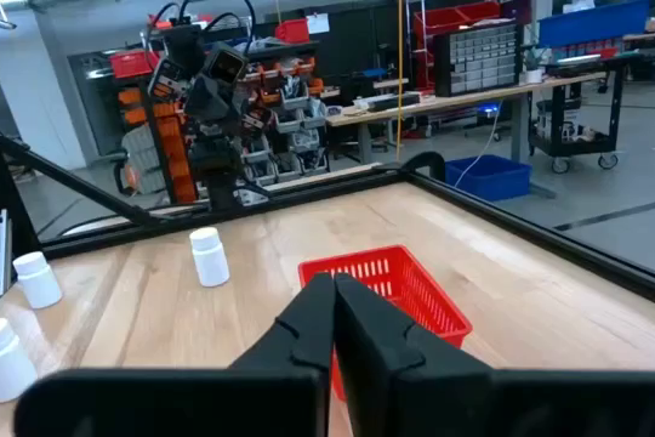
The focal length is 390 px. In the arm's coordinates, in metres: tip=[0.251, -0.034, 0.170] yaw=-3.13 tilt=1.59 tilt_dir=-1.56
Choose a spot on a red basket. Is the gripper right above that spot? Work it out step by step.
Red basket: at (385, 267)
Spot straight below the gripper: below the picture
Offset right in the picture ≈ 0.062 m
Offset up in the picture ≈ 0.272 m
Picture right, in the arm's axes = (cos(yaw), sin(yaw)) = (cos(-3.13), sin(-3.13)) = (-1.000, -0.012)
Picture up, in the arm's axes = (-sin(yaw), cos(yaw)) = (0.012, -1.000)
Move = offset right × picture right + offset up × picture up = 0.062 × (-1.000, -0.012) + 0.272 × (0.012, -1.000) = (-0.059, -0.273) m
Goal = tip + move = (0.251, -0.034) + (-0.059, -0.273) = (0.192, -0.307) m
Distance to move = √((-0.059)² + (-0.273)²) = 0.279 m
Lined up (within 0.02 m)? 0.279 ≥ 0.02, so no
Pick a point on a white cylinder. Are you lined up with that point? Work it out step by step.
White cylinder: at (3, 365)
Spot straight below the gripper: below the picture
Offset right in the picture ≈ -0.309 m
Offset up in the picture ≈ 0.196 m
Picture right, in the arm's axes = (cos(yaw), sin(yaw)) = (cos(-3.13), sin(-3.13)) = (-1.000, -0.012)
Picture up, in the arm's axes = (-sin(yaw), cos(yaw)) = (0.012, -1.000)
Move = offset right × picture right + offset up × picture up = -0.309 × (-1.000, -0.012) + 0.196 × (0.012, -1.000) = (0.311, -0.192) m
Goal = tip + move = (0.251, -0.034) + (0.311, -0.192) = (0.562, -0.226) m
Distance to move = √(0.311² + (-0.192)²) = 0.365 m
Lined up (within 0.02 m)? 0.365 ≥ 0.02, so no
